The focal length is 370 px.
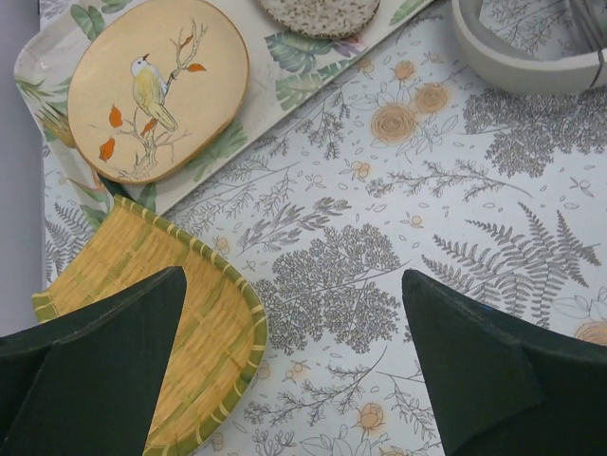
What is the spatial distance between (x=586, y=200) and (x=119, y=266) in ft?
1.316

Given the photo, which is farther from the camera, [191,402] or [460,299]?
[191,402]

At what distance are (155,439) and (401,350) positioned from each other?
208 mm

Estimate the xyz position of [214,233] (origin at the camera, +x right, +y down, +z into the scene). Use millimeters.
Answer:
(-77, 2, 352)

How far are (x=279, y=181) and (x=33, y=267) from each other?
0.288m

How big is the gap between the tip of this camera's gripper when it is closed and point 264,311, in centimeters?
14.6

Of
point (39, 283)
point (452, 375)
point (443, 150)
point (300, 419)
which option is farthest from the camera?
point (39, 283)

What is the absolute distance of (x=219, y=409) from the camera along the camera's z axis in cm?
28.1

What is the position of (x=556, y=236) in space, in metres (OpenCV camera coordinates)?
(0.204, 0.004, 0.288)

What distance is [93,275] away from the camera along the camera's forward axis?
34.5 centimetres

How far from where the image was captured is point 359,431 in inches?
11.29

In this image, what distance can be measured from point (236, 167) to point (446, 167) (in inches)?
7.57

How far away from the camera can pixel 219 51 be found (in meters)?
0.368

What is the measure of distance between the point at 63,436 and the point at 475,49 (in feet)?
1.135

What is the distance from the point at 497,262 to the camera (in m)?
0.293

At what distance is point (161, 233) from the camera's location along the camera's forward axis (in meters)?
0.332

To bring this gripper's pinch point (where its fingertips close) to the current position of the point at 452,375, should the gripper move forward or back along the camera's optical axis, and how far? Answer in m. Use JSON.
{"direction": "back", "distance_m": 0.047}

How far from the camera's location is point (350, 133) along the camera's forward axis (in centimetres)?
34.5

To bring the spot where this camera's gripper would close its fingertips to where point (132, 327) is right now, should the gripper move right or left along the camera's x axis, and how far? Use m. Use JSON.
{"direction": "left", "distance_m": 0.044}

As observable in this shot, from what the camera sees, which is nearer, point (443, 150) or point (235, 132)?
point (443, 150)

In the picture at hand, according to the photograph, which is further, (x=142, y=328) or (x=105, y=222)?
(x=105, y=222)

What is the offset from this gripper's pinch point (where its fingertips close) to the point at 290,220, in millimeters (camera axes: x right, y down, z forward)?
(-3, -28, 189)

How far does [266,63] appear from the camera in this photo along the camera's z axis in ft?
1.224

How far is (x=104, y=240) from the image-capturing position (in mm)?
347

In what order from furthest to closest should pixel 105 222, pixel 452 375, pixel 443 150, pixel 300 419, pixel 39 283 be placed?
pixel 39 283
pixel 105 222
pixel 443 150
pixel 300 419
pixel 452 375

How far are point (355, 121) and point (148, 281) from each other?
27.4cm

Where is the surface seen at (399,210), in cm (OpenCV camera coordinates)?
(8.9, -1.8, 31.9)
